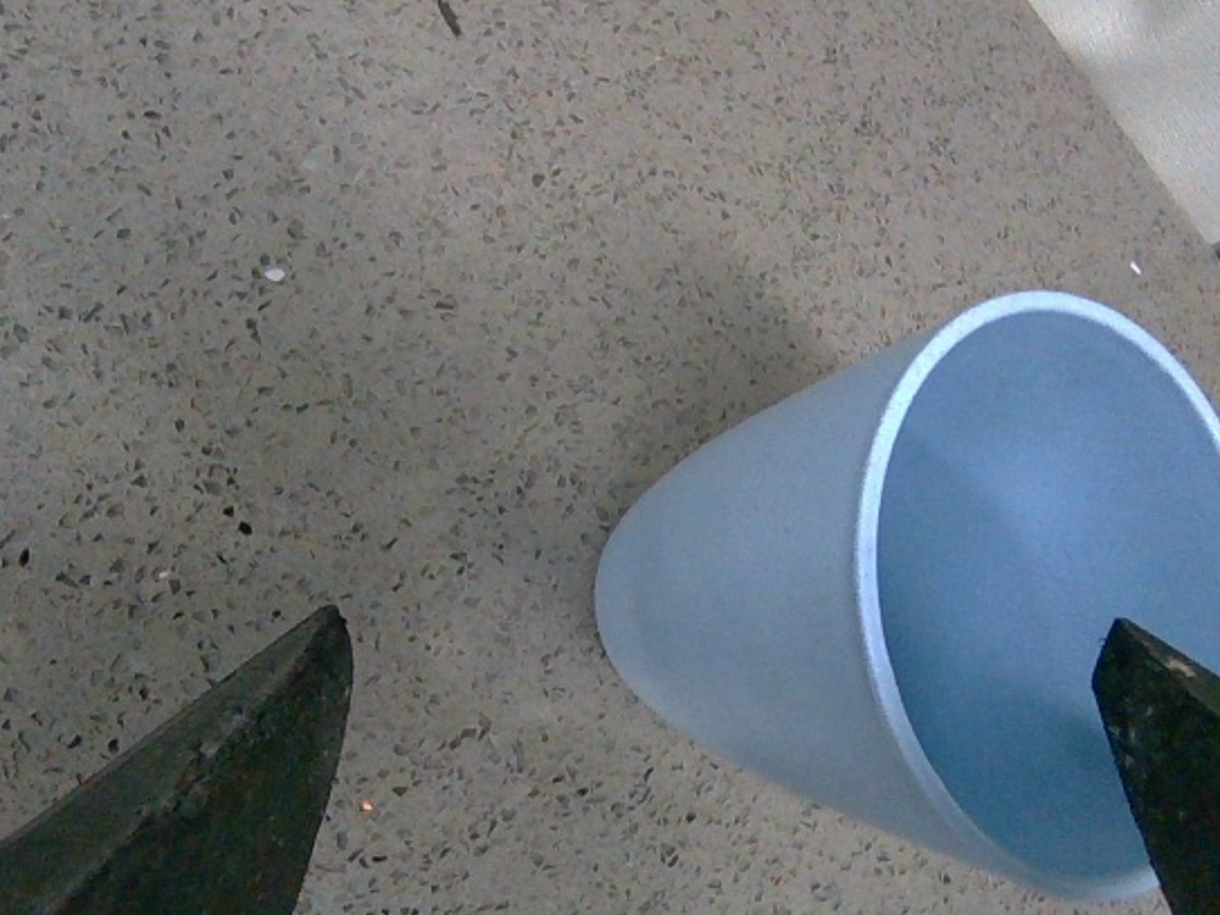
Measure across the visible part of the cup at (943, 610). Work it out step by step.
Real size ≈ 7.8 cm
Endpoints: (826, 804), (1123, 316)
Apparent size = √((1123 - 826)² + (804 - 316)²) = 571 px
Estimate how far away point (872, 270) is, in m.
0.249
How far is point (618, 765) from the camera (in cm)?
19.0
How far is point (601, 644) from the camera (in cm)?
19.3
